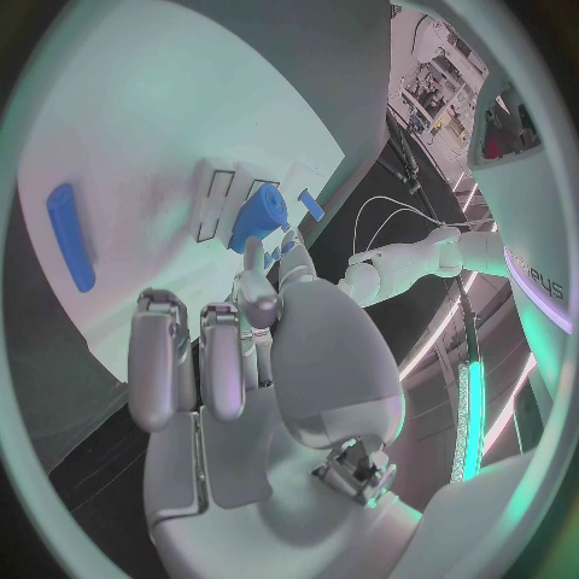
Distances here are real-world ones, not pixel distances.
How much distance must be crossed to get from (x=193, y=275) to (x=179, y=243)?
0.185 feet

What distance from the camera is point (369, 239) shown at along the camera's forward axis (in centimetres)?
68.2

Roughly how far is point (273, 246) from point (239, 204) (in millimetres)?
175

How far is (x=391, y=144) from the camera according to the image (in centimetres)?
53.1

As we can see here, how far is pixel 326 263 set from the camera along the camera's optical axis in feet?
2.705

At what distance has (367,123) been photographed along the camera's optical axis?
22.7 centimetres

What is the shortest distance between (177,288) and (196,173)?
11.3cm

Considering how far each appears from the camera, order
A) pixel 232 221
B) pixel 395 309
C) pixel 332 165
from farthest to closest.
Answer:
pixel 395 309 > pixel 332 165 > pixel 232 221

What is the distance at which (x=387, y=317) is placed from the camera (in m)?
0.896

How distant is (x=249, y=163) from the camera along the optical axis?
12.2cm

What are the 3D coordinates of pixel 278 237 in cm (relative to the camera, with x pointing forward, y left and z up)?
(28.8, 1.0, 7.5)

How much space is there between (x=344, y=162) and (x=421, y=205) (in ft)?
1.729

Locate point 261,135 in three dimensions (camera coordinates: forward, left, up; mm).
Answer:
(107, 18, 98)

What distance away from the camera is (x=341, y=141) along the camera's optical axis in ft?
0.706

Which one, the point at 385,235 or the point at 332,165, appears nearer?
the point at 332,165

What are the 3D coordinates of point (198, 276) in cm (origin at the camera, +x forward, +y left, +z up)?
(18.3, 10.4, 1.2)

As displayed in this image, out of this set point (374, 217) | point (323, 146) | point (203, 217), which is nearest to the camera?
point (203, 217)

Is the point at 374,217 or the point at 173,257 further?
the point at 374,217

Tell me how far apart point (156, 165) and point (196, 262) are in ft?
0.340

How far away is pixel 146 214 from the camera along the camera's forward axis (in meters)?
0.078

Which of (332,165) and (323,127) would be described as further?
(332,165)

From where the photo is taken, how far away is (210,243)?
0.159 meters

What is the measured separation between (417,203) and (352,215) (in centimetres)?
30.8
